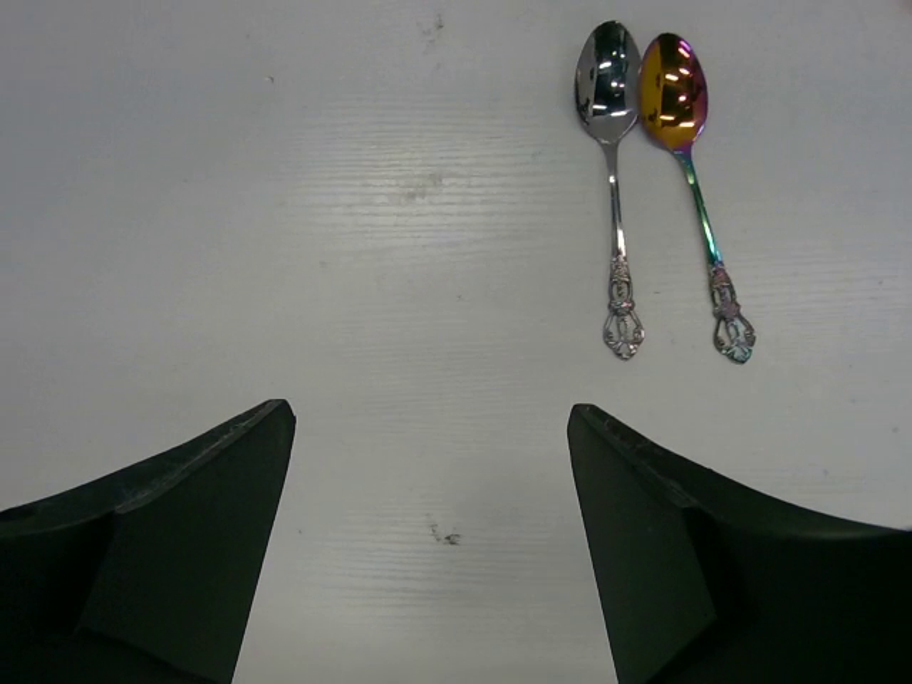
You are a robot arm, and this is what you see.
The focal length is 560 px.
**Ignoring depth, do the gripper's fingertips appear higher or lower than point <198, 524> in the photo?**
Higher.

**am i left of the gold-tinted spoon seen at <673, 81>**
Yes.

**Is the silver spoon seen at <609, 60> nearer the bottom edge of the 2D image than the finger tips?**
No.

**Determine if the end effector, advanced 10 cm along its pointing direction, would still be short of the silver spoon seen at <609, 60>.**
Yes.

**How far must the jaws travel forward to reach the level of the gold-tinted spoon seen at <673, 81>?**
Approx. 7.2 in.

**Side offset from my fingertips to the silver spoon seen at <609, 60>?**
3.1 in right.

